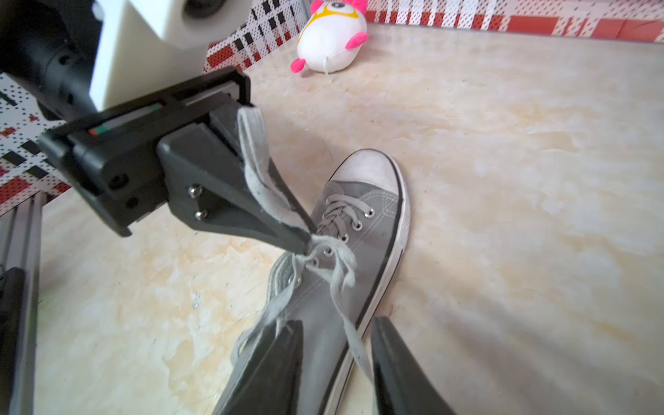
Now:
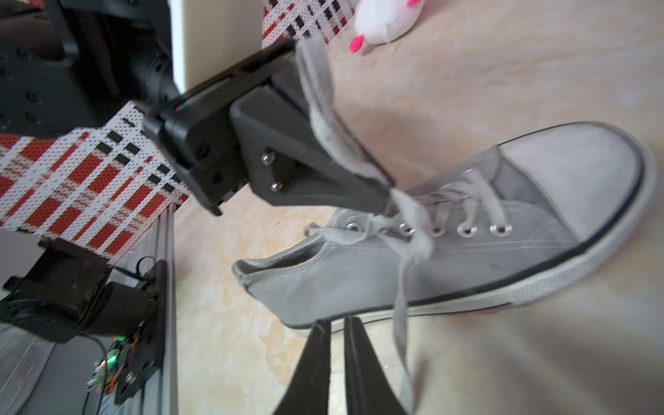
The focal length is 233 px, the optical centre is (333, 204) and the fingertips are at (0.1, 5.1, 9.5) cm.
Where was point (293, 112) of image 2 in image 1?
[227, 154]
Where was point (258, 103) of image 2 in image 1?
[191, 142]
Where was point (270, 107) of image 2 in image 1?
[204, 147]
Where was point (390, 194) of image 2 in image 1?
[311, 239]
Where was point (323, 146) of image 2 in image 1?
[255, 197]
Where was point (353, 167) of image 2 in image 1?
[281, 217]
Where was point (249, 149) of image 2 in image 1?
[174, 181]
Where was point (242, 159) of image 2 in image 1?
[165, 186]
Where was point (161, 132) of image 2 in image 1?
[67, 156]
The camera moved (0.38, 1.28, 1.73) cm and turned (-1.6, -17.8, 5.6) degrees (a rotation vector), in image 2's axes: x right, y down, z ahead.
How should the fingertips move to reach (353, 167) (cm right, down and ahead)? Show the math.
Match in image 1: (281, 217)
Lens distortion: small, but non-square pixels can throw off triangulation
Estimated depth ~ 10.2 cm
Right of the camera = (x - centre x) * depth / focal length = (353 - 333) * 10.2 / 233 = 0.9 cm
Down from the camera = (y - centre y) * depth / focal length = (167 - 204) * 10.2 / 233 = -1.6 cm
From the fingertips = (right, down, depth) - fingertips = (0.9, -1.6, 10.2) - (0.1, 5.1, 9.5) = (0.8, -6.7, 0.7) cm
Between the fingers? no
